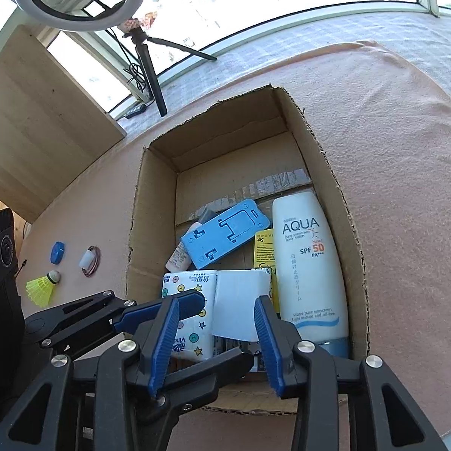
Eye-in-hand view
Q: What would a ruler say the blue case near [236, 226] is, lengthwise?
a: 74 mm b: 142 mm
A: a
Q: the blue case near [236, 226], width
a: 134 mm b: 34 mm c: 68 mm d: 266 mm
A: b
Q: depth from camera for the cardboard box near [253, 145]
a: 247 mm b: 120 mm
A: a
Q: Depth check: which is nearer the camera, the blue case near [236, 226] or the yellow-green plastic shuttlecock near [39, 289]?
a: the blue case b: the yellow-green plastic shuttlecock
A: a
